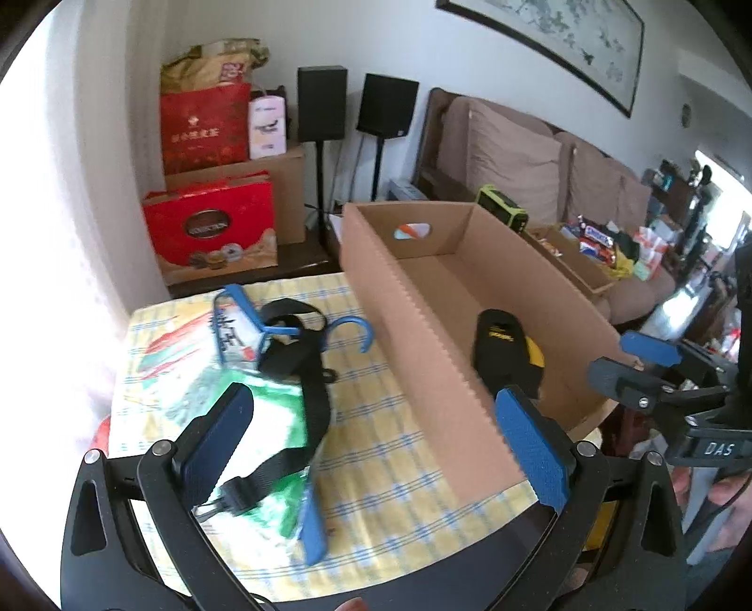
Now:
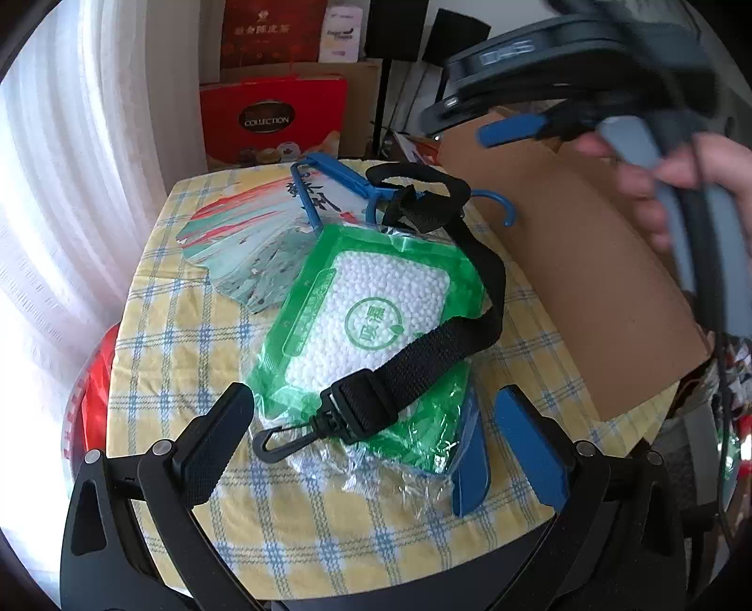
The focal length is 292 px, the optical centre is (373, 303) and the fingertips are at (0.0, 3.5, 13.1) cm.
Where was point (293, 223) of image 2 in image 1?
[210, 361]
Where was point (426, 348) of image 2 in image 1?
[269, 467]
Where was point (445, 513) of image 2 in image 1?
[301, 562]
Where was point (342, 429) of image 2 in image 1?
[230, 507]
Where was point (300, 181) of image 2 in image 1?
[217, 317]
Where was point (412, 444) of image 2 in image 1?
[268, 520]
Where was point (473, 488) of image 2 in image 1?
[313, 550]
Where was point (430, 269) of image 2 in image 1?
[281, 408]
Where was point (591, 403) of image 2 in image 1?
[450, 490]
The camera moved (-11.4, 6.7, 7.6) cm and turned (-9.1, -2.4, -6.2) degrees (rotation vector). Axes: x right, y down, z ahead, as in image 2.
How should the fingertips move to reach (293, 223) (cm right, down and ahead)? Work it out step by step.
Same point in image 1: (210, 361)
Lens distortion: too large to triangulate
Depth by eye ≈ 23.7 cm
Right of the camera ≈ -6.8 cm
Down from the camera ≈ -6.8 cm
From the fingertips = (right, down, depth) - fingertips = (-6.8, -6.8, 23.7) - (0.0, 3.5, 13.1) = (-6.8, -10.3, 10.6) cm
Between the fingers? no
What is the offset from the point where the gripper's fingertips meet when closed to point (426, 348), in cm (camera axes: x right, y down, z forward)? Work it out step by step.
Same point in image 1: (269, 467)
Lens distortion: too large to triangulate
Depth by eye ≈ 14.2 cm
Right of the camera = (x - centre x) · depth / focal length = (426 - 373) · 14.2 / 292 = 2.6 cm
Down from the camera = (y - centre y) · depth / focal length = (348 - 303) · 14.2 / 292 = 2.2 cm
From the fingertips = (right, down, depth) - fingertips = (2.6, 2.2, 14.2) - (0.0, 3.5, 13.1) = (2.6, -1.3, 1.1) cm
Between the fingers? maybe
